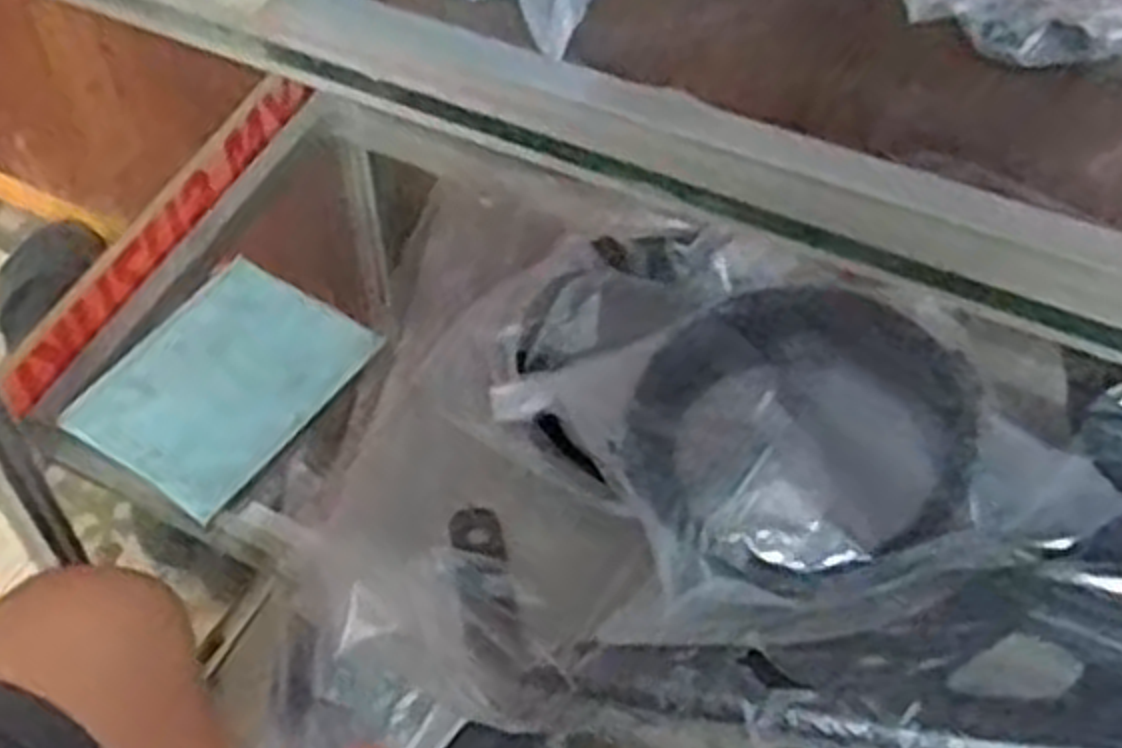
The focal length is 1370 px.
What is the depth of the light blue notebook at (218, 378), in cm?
78.8
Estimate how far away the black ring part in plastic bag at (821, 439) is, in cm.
64.2
